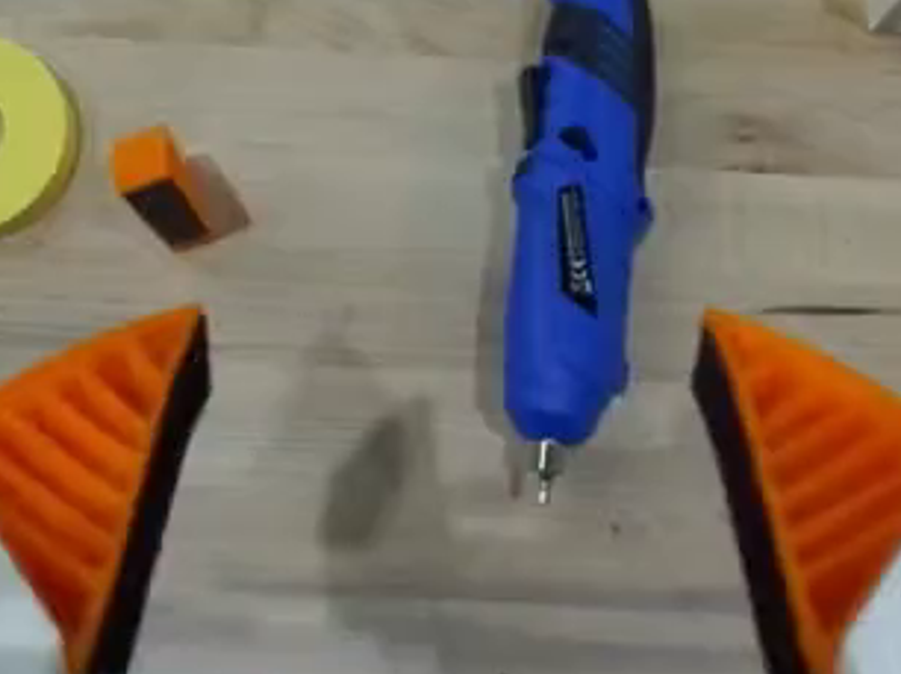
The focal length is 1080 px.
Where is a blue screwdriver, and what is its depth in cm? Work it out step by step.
Position in the image: (590, 86)
Edges: (517, 221), (646, 229)
Span in pixels = sqrt((646 - 517)^2 + (229 - 221)^2) = 129 px
Physical span: about 5.1 cm
Distance = focal length * physical span / span in pixels = 1080 * 5.1 / 129 = 42.7 cm
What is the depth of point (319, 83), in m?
0.464
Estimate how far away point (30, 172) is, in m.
0.439
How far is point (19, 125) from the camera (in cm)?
44.4
